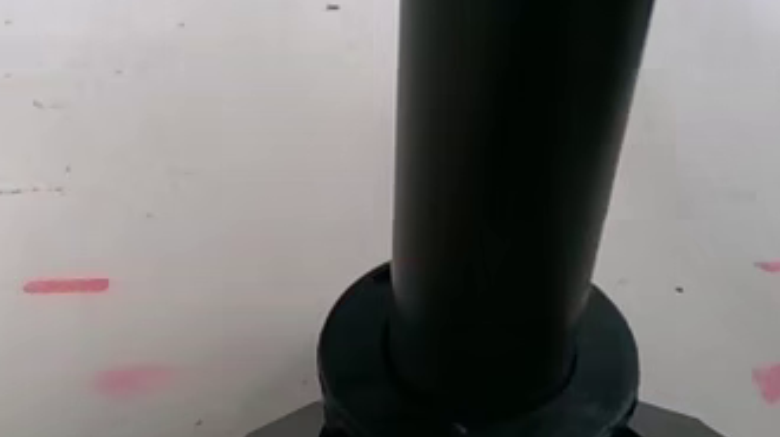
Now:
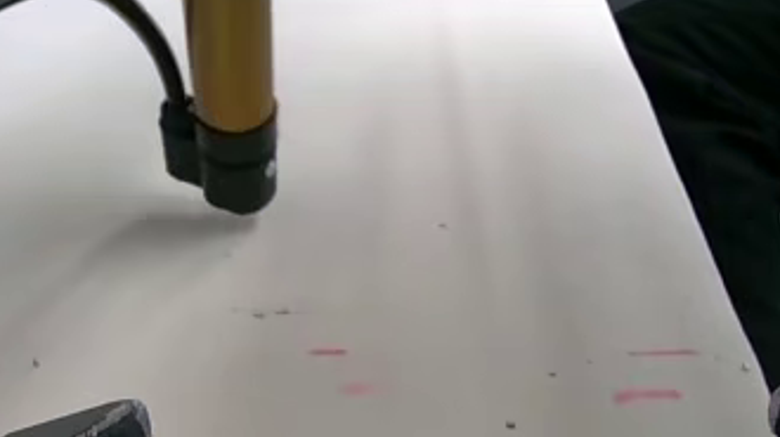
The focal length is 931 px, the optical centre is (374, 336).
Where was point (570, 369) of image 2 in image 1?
[645, 309]
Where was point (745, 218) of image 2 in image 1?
hidden
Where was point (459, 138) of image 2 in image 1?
out of view
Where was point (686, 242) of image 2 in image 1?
out of view
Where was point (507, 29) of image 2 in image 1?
out of view
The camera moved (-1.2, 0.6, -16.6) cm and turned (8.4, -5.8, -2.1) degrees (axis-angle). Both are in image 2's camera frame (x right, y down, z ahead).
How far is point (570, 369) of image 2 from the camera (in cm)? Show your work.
Same point in image 1: (645, 309)
Lens distortion: small
Corrected for the turn = (645, 309) rotated by (-8.4, 5.8, 2.1) degrees = (752, 460)
Shift in x = 752 - 570 = 182 px
Pixels from centre = 752 - 374 = 378 px
Depth = (focal length · move right - pixels from centre · move ahead) / shift = (931 · (-1.2) - 378 · (-16.6)) / 182 = (-1117.2 - (-6274.8)) / 182 = 5157.6 / 182 = 28.3 cm
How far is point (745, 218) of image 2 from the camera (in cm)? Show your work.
Same point in image 1: hidden, so can't triangulate
Depth by eye ≈ 82.5 cm
